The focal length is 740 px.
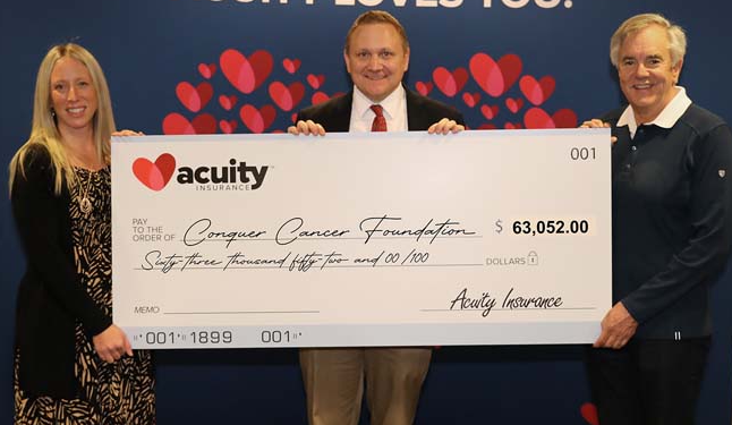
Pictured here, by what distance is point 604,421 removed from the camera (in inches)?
92.5

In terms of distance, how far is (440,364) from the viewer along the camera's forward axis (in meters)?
3.41

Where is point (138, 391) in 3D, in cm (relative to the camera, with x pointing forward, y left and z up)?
(237, 73, -57)

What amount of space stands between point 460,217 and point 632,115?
2.01 ft

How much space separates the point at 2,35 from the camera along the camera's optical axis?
3001mm

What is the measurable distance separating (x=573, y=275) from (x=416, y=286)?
495mm

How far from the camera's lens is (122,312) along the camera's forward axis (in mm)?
2295

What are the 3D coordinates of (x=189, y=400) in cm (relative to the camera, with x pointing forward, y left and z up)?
(341, 81, -87)

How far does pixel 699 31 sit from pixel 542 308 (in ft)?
5.04

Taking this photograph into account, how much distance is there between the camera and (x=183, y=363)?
339cm

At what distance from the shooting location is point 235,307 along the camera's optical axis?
2.33m

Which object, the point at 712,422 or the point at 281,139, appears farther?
the point at 712,422

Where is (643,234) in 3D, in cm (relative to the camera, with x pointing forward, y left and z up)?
(220, -83, -6)

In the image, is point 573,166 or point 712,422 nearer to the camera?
point 573,166

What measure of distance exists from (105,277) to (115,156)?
38 centimetres

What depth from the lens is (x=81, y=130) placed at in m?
2.28

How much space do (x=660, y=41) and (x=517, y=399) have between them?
6.12ft

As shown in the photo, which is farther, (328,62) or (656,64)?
(328,62)

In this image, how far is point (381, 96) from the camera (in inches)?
95.6

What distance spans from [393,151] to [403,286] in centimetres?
43

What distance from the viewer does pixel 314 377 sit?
8.12ft
